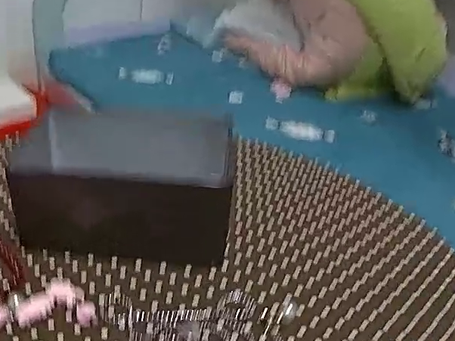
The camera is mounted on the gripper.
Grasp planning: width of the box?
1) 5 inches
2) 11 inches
1
